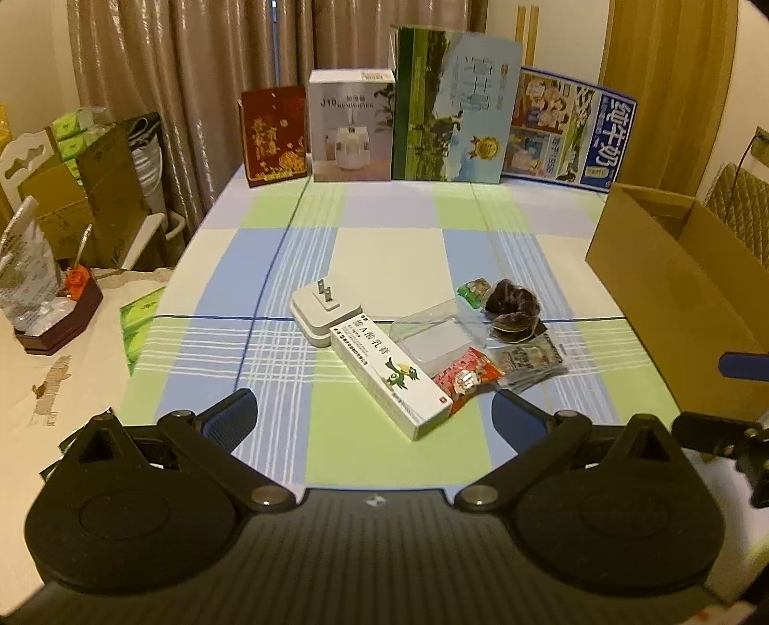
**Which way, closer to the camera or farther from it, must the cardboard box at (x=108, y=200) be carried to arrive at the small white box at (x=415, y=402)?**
closer

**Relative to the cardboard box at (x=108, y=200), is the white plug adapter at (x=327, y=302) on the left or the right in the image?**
right

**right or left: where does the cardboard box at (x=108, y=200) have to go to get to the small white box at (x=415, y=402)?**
right

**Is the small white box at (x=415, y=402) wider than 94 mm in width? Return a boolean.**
false

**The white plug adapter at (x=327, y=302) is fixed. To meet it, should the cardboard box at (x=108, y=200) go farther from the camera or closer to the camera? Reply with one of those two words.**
closer

